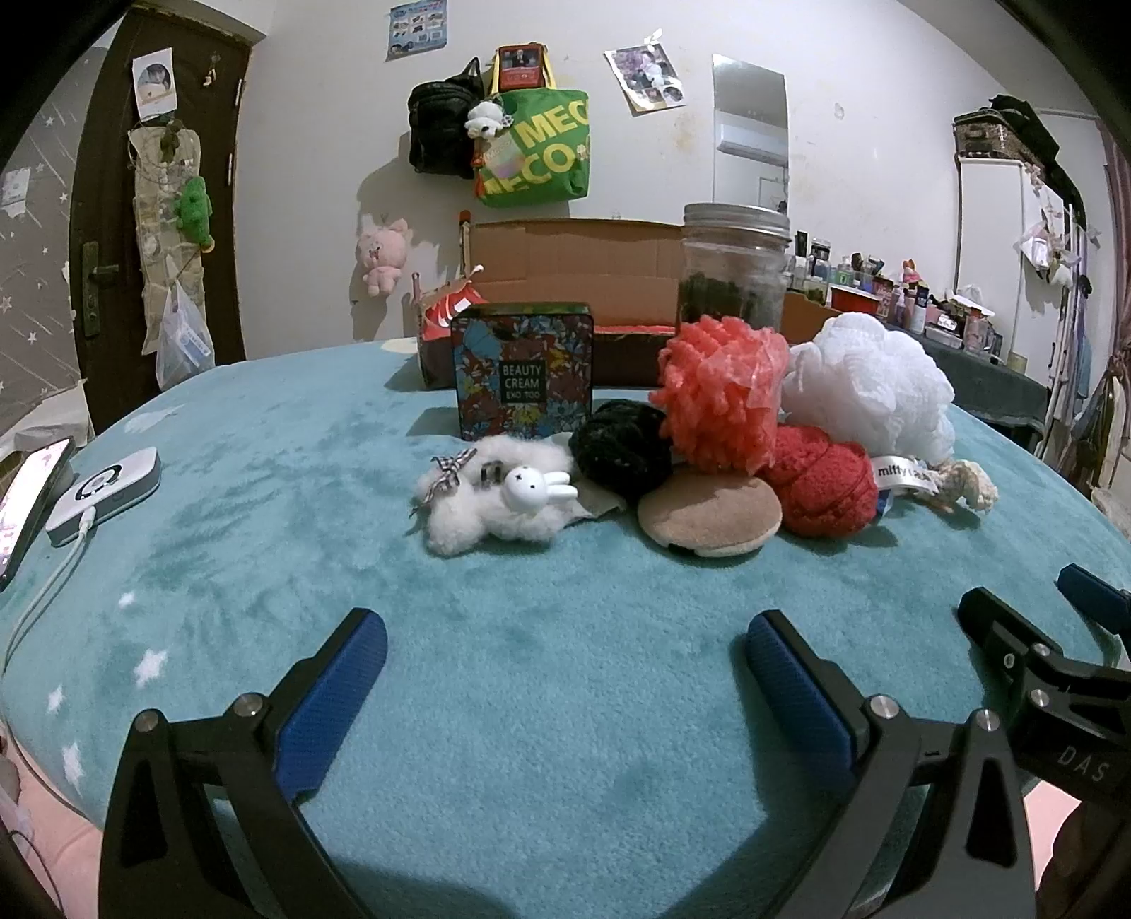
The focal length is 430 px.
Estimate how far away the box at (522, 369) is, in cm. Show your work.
Physical size ≈ 6.7 cm
Edge pixels: (454, 371), (591, 368)
Size in the image = √((591 − 454)² + (371 − 368)²) = 137 px
Distance from the camera = focal length × physical size ÷ size in the image = 430 × 6.7 ÷ 137 = 21.0 cm
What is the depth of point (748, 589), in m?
0.126
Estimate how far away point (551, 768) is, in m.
0.078
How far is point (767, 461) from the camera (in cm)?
14.5
